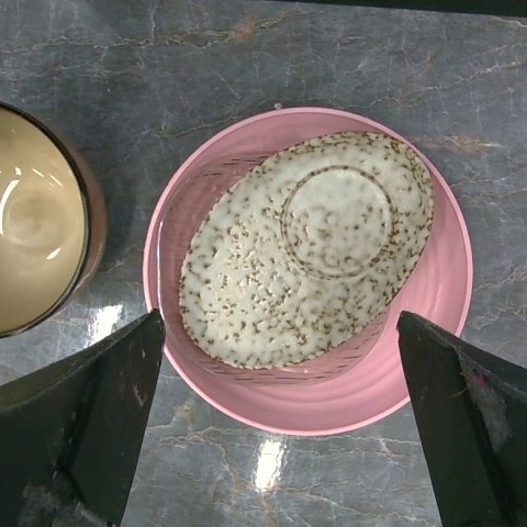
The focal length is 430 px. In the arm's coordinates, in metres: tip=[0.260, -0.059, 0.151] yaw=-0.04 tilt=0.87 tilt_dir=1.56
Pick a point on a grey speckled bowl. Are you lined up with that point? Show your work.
Grey speckled bowl: at (310, 253)
Spot straight below the gripper: (287, 298)
Offset right in the picture ≈ 0.014 m
Offset up in the picture ≈ 0.028 m
Picture right, in the arm's axes = (cos(yaw), sin(yaw)) = (cos(-0.04), sin(-0.04)) = (0.999, -0.040)
Picture up, in the arm's axes = (-sin(yaw), cos(yaw)) = (0.040, 0.999)
Move = offset right * picture right + offset up * picture up = 0.014 * (0.999, -0.040) + 0.028 * (0.040, 0.999) = (0.015, 0.027) m
Target = tip + move = (0.260, -0.059) + (0.015, 0.027) = (0.275, -0.032) m
Length of the move = sqrt(0.015^2 + 0.027^2) = 0.031 m
Lined up (within 0.02 m)? 0.031 >= 0.02, so no
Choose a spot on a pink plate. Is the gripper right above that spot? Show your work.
Pink plate: at (433, 290)
Spot straight below the gripper: (287, 298)
Offset right in the picture ≈ 0.094 m
Offset up in the picture ≈ 0.004 m
Picture right, in the arm's axes = (cos(yaw), sin(yaw)) = (cos(-0.04), sin(-0.04)) = (0.999, -0.040)
Picture up, in the arm's axes = (-sin(yaw), cos(yaw)) = (0.040, 0.999)
Move = offset right * picture right + offset up * picture up = 0.094 * (0.999, -0.040) + 0.004 * (0.040, 0.999) = (0.094, 0.000) m
Target = tip + move = (0.260, -0.059) + (0.094, 0.000) = (0.354, -0.059) m
Length of the move = sqrt(0.094^2 + 0.000^2) = 0.094 m
Lined up (within 0.02 m)? 0.094 >= 0.02, so no
